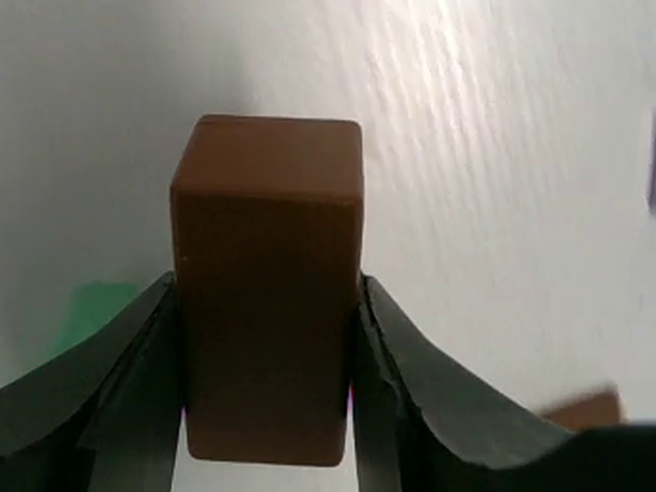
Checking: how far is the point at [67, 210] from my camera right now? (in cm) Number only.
21.0
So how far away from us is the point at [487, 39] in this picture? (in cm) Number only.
20.8
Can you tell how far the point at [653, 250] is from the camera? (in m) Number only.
0.235
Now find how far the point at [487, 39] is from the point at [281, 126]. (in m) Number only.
0.096
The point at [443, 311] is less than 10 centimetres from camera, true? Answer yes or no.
no
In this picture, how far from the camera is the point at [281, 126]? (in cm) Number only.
13.6
